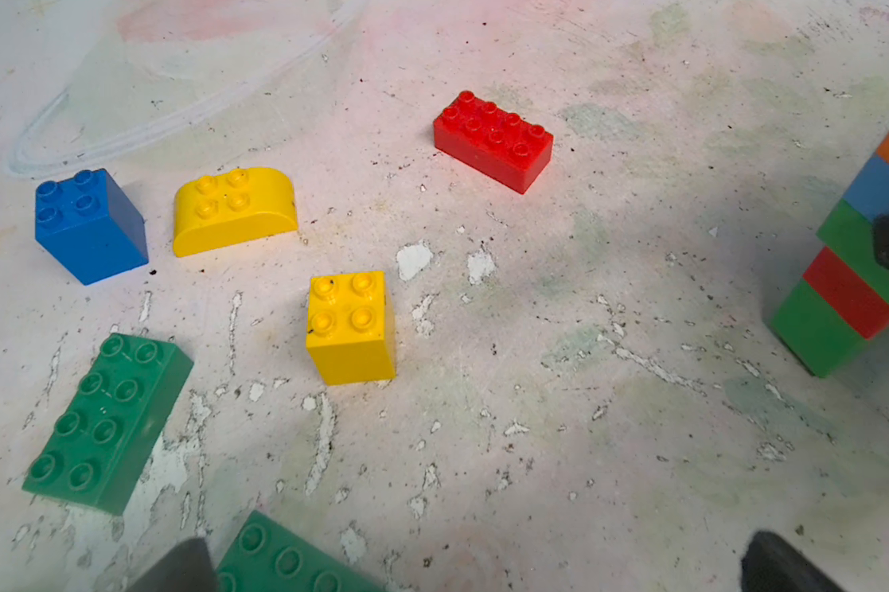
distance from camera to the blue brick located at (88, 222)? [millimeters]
About 251 mm
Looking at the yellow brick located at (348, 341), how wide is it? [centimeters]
About 3 cm
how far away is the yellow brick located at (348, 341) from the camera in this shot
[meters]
About 0.22 m
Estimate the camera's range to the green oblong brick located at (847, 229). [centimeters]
About 19 cm
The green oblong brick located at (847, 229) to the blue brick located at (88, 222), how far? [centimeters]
About 32 cm
